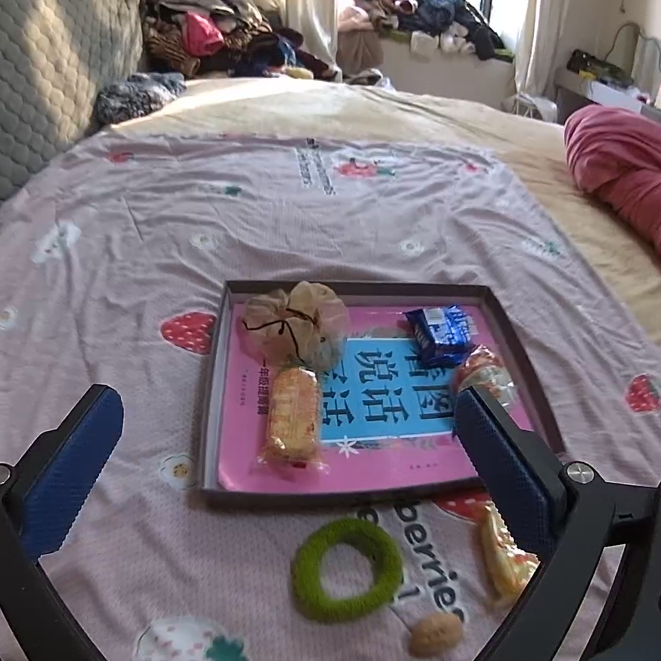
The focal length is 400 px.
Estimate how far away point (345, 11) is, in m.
2.124
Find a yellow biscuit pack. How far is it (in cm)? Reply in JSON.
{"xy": [293, 414], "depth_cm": 29.8}
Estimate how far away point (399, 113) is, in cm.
115.0
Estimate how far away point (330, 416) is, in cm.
32.8
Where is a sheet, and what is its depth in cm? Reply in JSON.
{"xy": [234, 217], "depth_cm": 55.0}
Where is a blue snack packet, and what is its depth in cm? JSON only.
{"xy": [441, 330], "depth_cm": 37.9}
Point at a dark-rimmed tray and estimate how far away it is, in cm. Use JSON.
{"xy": [213, 398], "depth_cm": 31.9}
